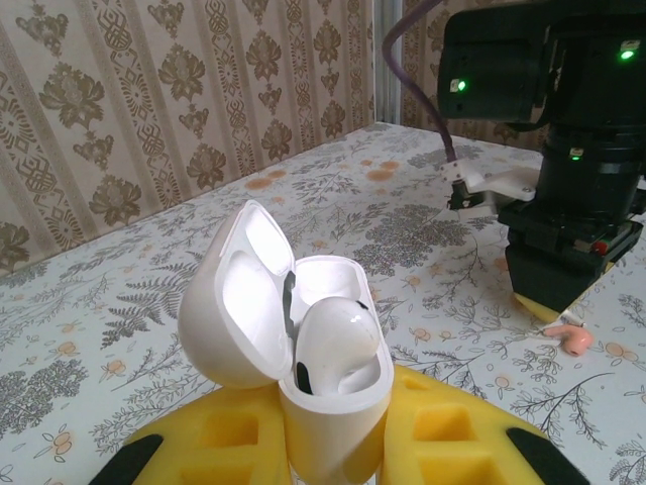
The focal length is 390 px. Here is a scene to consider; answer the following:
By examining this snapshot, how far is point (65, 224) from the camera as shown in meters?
0.498

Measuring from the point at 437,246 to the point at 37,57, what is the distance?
48.1 cm

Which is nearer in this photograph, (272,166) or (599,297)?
(599,297)

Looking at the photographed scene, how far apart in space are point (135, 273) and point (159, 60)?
0.947ft

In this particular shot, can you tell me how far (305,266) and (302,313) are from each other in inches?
0.89

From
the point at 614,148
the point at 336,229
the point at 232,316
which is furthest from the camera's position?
the point at 336,229

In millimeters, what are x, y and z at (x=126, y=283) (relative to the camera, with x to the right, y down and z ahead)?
(-208, 42, 408)

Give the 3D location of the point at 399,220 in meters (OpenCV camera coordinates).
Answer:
(0.087, -0.027, 0.470)

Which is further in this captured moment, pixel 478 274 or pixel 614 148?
pixel 478 274

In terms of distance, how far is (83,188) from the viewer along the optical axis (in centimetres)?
49.9

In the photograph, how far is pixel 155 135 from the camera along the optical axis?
0.542 metres

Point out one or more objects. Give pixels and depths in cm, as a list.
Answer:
- open charging case (253, 304): 7.0 cm

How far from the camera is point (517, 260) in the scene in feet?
0.935

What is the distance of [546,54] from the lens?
8.86 inches

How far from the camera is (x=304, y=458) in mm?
70

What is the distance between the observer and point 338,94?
2.489 feet

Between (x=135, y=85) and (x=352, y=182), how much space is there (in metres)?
0.315

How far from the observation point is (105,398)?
0.947ft
